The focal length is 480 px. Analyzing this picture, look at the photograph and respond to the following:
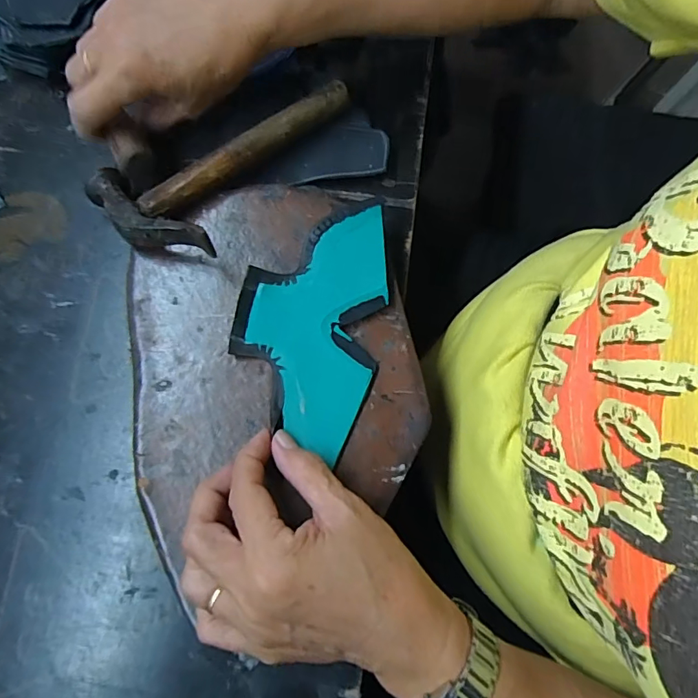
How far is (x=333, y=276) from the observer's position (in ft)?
0.995

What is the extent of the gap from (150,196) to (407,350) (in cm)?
19.3

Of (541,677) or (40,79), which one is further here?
(40,79)

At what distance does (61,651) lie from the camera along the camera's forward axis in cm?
27.6

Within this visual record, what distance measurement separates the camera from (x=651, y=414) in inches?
7.60

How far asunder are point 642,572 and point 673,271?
11.8cm

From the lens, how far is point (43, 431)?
306 mm

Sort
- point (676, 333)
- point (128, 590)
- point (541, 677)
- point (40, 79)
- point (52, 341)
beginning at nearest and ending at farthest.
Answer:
1. point (676, 333)
2. point (541, 677)
3. point (128, 590)
4. point (52, 341)
5. point (40, 79)

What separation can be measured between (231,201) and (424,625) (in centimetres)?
27.6

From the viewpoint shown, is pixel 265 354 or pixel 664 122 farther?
pixel 664 122

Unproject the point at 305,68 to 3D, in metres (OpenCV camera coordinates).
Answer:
(-0.034, -0.218, 0.365)

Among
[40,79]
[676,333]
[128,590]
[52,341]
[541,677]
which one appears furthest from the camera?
[40,79]

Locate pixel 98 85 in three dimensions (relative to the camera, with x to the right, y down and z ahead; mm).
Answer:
(-153, -160, 283)

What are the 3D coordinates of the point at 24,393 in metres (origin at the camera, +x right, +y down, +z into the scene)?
(-0.212, 0.029, 0.311)

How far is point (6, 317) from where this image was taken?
12.80 inches

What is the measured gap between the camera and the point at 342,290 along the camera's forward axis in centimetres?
30.2

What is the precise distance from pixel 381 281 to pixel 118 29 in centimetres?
21.9

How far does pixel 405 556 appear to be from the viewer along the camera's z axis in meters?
0.243

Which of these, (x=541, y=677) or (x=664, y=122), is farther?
(x=664, y=122)

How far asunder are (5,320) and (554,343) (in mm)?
356

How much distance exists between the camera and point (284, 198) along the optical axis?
0.327 meters

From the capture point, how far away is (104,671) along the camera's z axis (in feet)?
0.900

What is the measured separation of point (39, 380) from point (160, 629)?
0.173 metres
